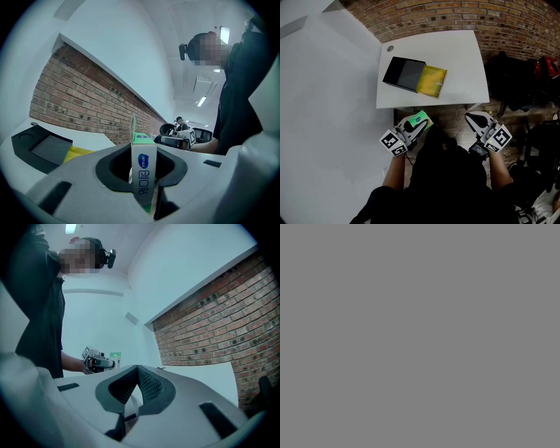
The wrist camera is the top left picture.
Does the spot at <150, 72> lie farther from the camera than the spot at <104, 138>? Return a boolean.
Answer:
true
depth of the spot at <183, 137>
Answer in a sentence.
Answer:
The depth is 9.6 inches.
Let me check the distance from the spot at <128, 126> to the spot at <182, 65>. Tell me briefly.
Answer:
Just about 99.7 inches.
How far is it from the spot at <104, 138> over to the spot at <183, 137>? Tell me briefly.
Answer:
Straight line: 28.2 inches.
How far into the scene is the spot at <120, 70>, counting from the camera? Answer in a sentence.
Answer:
I'd estimate 25.1 inches.
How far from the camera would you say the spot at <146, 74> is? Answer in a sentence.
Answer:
The spot at <146, 74> sits about 40.1 inches away.
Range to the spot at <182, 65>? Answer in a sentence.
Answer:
That's 69.4 inches.
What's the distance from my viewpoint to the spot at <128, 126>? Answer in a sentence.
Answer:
The depth is 44.5 inches.
